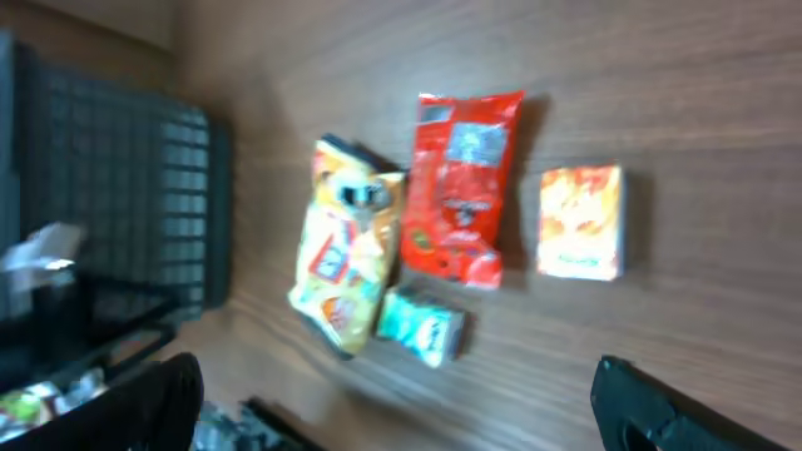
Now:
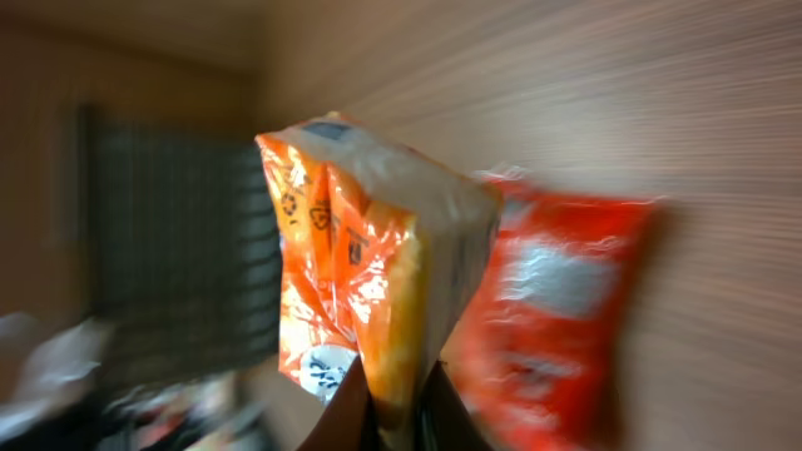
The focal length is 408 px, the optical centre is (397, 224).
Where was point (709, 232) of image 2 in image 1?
[555, 106]
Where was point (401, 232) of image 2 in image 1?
moved
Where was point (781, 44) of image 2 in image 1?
[580, 2]
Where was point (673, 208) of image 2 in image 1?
[537, 97]
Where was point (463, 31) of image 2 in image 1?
[395, 3]
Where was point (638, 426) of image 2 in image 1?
[526, 235]
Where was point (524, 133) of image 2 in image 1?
[444, 68]
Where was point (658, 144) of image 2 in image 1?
[526, 62]
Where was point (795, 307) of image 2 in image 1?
[595, 136]
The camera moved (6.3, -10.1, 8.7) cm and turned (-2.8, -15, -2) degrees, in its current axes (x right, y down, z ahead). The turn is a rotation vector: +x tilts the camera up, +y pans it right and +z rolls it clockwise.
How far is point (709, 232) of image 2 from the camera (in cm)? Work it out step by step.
Same point in image 1: (555, 106)
Lens distortion: small
Without the rotation = (555, 106) rotated by (2.8, 15, 2) degrees = (705, 72)
Shift in y = 72 - 232 = -160 px
Pixels from centre = 72 - 224 = -152 px
Depth = (focal length × move down - pixels from centre × move ahead) / shift = (408 × (-10.1) - (-152) × 8.7) / (-160) = (-4120.8 - (-1322.4)) / (-160) = -2798.4 / (-160) = 17.5 cm
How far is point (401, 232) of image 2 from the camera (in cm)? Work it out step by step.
Same point in image 1: it moved, so can't triangulate
Depth ≈ 7.0 cm
